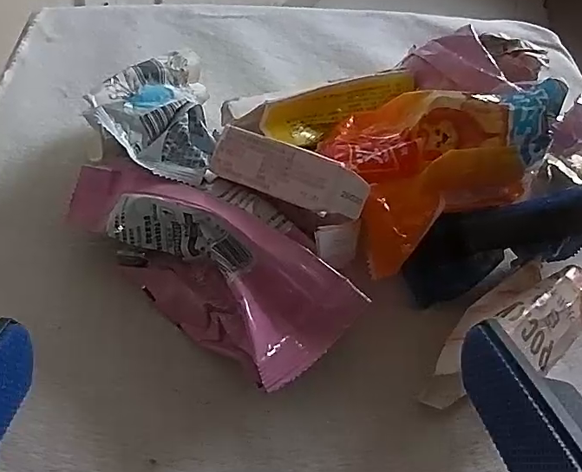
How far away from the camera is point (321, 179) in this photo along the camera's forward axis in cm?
23.0

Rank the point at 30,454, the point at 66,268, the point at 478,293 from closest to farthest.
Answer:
the point at 30,454, the point at 66,268, the point at 478,293

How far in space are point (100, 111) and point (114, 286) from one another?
8.7 centimetres

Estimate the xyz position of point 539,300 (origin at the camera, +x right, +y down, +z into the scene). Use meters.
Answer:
(0.116, 0.032, 0.228)

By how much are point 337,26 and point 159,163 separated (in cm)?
27.7

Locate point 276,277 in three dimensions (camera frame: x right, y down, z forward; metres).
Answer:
(-0.006, 0.017, 0.219)

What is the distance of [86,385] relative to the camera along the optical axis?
0.215 meters

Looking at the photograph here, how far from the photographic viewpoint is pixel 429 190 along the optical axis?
23.6 cm

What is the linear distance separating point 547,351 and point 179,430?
0.164 meters

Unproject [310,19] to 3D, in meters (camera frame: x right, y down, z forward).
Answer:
(0.020, -0.195, 0.454)

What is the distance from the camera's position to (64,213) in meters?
0.274

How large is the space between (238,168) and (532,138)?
0.145m

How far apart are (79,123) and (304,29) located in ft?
0.725

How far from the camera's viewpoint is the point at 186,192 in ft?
0.760

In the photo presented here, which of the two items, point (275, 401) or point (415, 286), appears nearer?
point (275, 401)

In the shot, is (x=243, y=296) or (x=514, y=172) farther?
(x=514, y=172)

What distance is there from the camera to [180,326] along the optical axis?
24.0cm

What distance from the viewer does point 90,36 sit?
0.394m

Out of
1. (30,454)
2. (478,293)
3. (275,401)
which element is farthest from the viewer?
(478,293)

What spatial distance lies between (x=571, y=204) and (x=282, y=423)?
0.566 ft

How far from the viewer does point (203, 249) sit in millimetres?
230

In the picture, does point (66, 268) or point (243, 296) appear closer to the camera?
point (243, 296)

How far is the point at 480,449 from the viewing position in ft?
0.726
